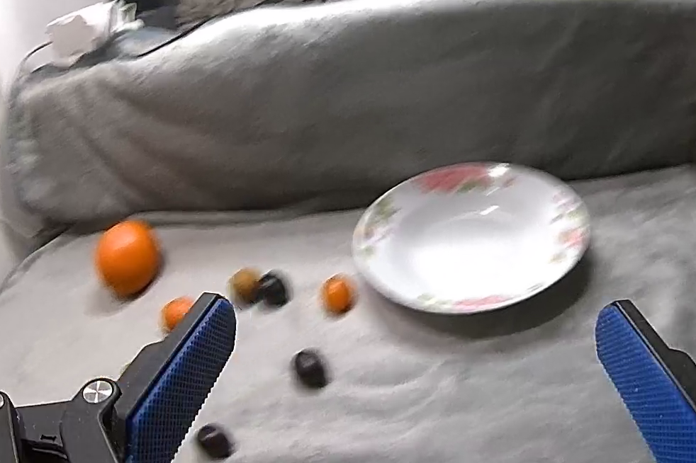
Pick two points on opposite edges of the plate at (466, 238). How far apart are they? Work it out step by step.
True size ~ 18.2 cm
Edges: (353, 238), (589, 238)
Apparent size = 589 - 353 = 236 px
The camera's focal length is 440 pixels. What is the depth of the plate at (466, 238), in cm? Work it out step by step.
Distance from the camera = focal length * true size / apparent size = 440 * 18.2 / 236 = 33.9 cm
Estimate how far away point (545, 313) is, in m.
0.29
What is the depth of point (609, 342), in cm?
10.2
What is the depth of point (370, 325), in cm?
30.2
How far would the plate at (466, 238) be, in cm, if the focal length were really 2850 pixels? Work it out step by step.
Distance from the camera = focal length * true size / apparent size = 2850 * 18.2 / 236 = 219.8 cm
